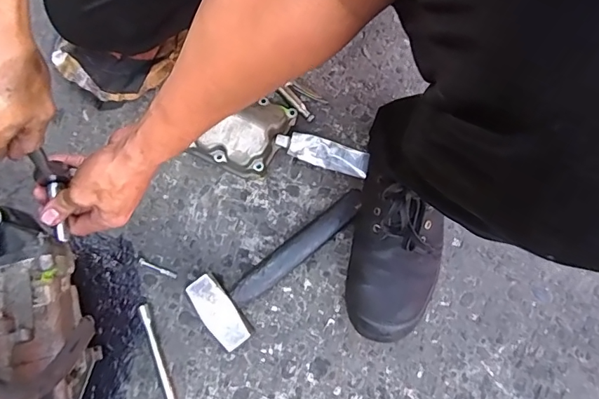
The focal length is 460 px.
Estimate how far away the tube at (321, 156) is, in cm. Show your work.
Opposite edges: (276, 137), (367, 168)
Real size ≈ 12.9 cm
Apparent size = √((367 - 276)² + (168 - 137)²) = 96 px
Depth = focal length × real size / apparent size = 460 × 12.9 / 96 = 61.8 cm
